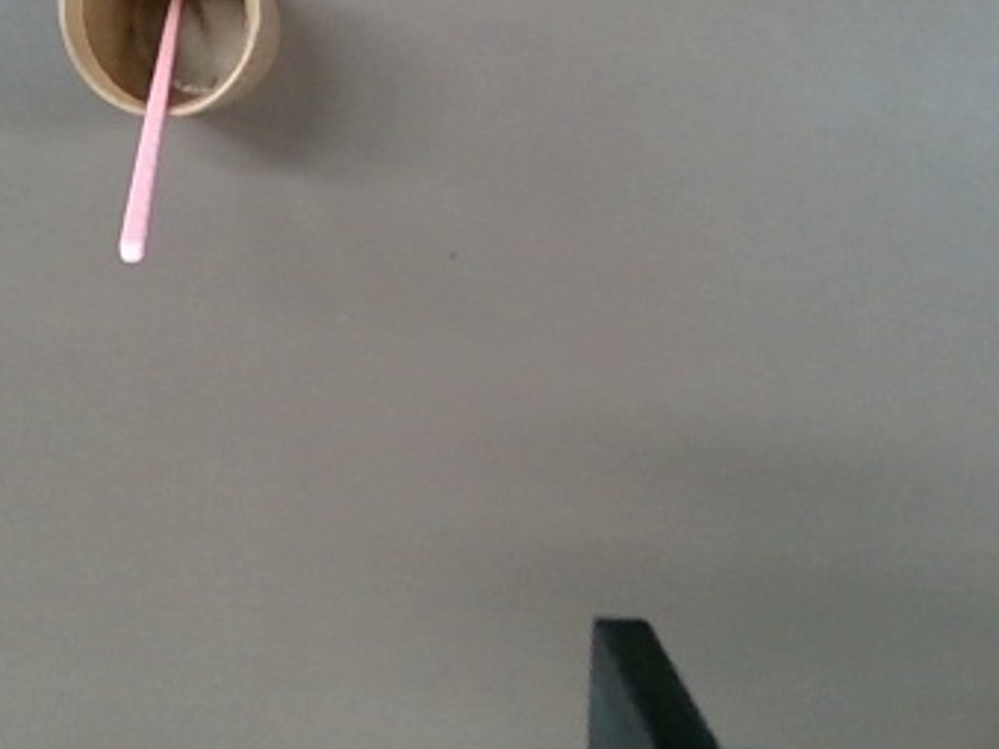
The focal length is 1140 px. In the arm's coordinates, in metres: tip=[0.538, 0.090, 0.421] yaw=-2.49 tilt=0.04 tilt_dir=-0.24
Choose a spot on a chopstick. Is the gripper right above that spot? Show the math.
Chopstick: at (154, 134)
Going straight down, the gripper lands at: (334, 273)
Gap right in the picture ≈ -0.068 m
Gap up in the picture ≈ 0.073 m
Picture right, in the arm's axes = (cos(yaw), sin(yaw)) = (cos(-2.49), sin(-2.49)) = (-0.795, -0.606)
Picture up, in the arm's axes = (-sin(yaw), cos(yaw)) = (0.606, -0.795)
Move = gap right × picture right + gap up × picture up = -0.068 × (-0.795, -0.606) + 0.073 × (0.606, -0.795) = (0.098, -0.017) m
Goal = tip + move = (0.538, 0.090) + (0.098, -0.017) = (0.636, 0.073) m
Distance to move = √(0.098² + (-0.017)²) = 0.099 m
Lined up (within 0.02 m)? 0.099 ≥ 0.02, so no
